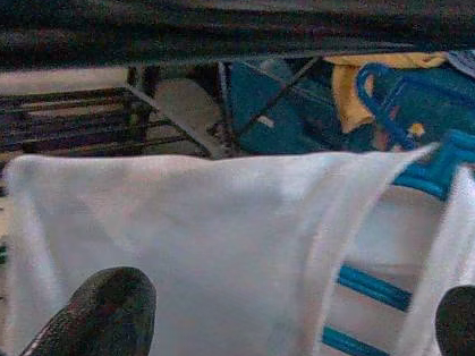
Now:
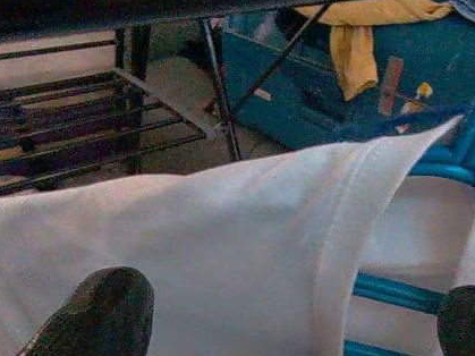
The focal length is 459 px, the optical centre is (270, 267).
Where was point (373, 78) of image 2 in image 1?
[370, 115]
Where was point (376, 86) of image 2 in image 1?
[373, 122]
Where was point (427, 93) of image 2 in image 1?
[419, 132]
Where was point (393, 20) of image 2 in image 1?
[393, 65]
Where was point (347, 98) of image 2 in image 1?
[345, 131]
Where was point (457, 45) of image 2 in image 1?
[448, 92]
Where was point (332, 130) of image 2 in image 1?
hidden
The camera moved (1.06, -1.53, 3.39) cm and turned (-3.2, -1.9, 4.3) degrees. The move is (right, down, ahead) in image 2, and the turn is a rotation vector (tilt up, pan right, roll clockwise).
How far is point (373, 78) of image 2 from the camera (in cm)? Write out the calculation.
Match in image 1: (370, 115)
Lens distortion: small
Without the rotation = (370, 115) rotated by (3.2, 1.9, -4.3) degrees = (375, 77)
Disparity in x = 375 − 373 = 2 px, too small to triangulate
Depth by eye ≈ 64.2 cm
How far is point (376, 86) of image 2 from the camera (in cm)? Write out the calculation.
Match in image 1: (373, 122)
Lens distortion: small
Without the rotation = (373, 122) rotated by (3.2, 1.9, -4.3) degrees = (379, 84)
Disparity in x = 379 − 376 = 3 px, too small to triangulate
Depth by eye ≈ 65.9 cm
